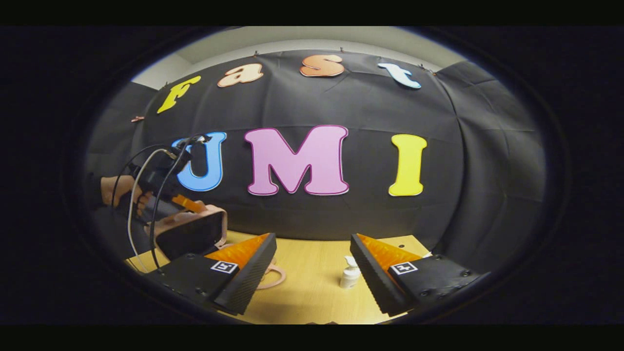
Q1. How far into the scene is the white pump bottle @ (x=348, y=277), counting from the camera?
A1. About 29.9 cm

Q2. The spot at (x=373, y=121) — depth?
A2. About 42.9 cm

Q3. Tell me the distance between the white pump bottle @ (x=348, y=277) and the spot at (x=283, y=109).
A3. About 60.2 cm

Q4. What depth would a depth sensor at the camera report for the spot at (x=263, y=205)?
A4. About 54.8 cm

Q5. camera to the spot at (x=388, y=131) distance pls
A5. About 43.9 cm

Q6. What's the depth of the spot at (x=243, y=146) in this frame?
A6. About 46.2 cm

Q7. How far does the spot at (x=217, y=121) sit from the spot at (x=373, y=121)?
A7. About 57.8 cm

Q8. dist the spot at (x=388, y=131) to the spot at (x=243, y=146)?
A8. About 52.1 cm

